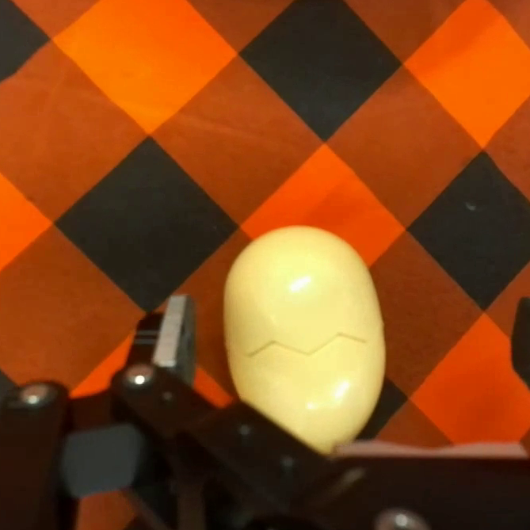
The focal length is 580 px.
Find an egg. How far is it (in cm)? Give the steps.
Pixel: (303, 322)
Opposite edges: (225, 346), (384, 333)
Apparent size = √((384 - 225)² + (346 - 333)²) = 160 px
Real size ≈ 4.5 cm
Distance from the camera = focal length × real size / apparent size = 580 × 4.5 / 160 = 16.3 cm
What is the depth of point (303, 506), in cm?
7.8
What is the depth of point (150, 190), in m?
0.187
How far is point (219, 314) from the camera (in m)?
0.188
